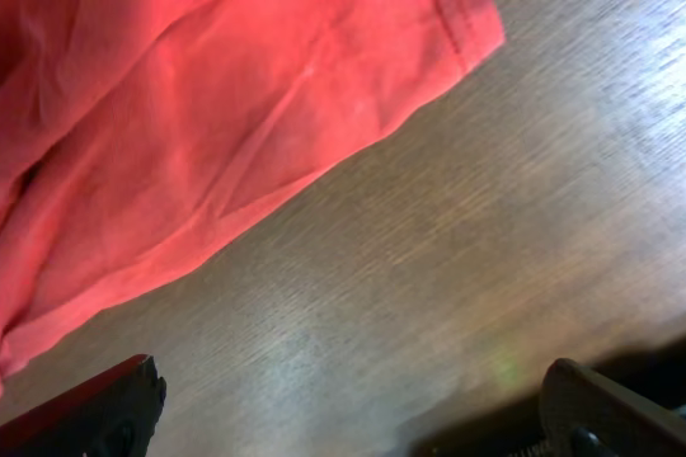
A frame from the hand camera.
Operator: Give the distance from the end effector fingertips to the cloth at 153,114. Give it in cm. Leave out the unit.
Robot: 12.0
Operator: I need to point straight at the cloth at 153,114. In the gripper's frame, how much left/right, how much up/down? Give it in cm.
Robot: 7.3 left, 4.6 up
